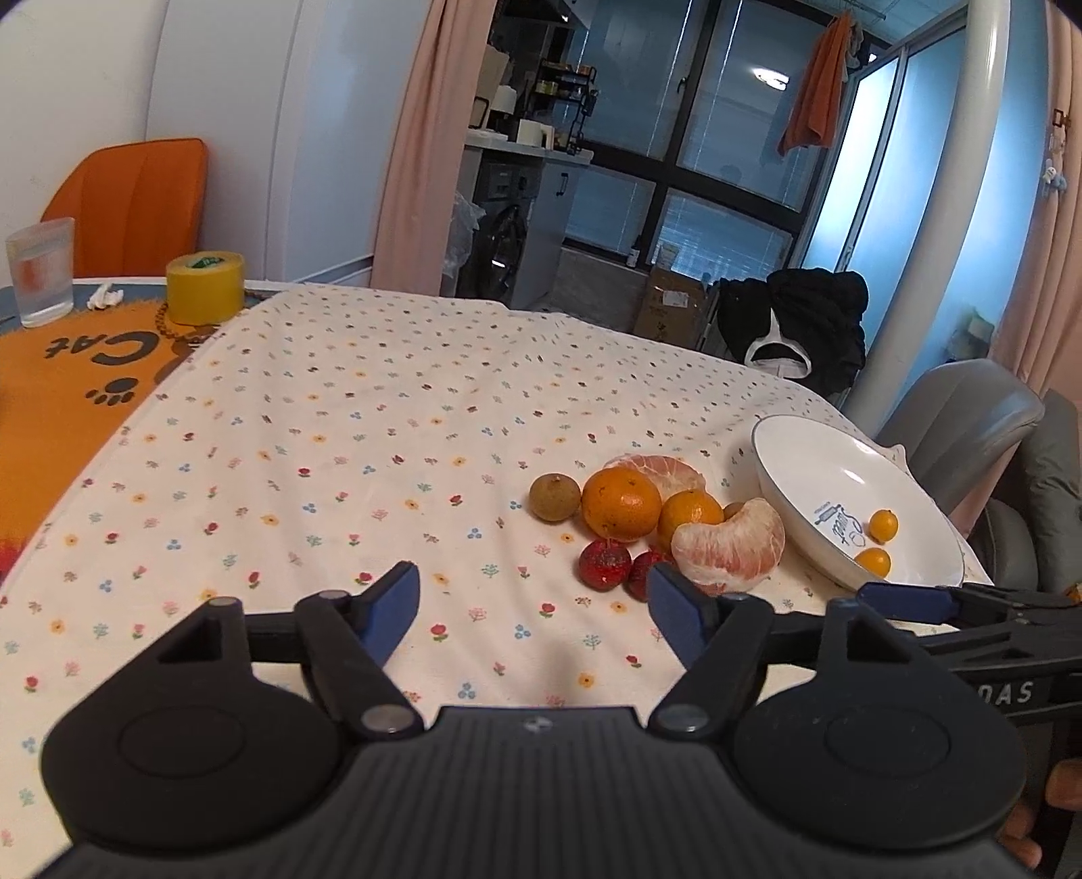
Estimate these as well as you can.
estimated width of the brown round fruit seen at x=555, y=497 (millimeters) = 28
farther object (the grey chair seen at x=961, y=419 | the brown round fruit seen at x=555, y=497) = grey chair
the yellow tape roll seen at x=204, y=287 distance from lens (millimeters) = 353
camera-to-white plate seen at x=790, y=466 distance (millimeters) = 367
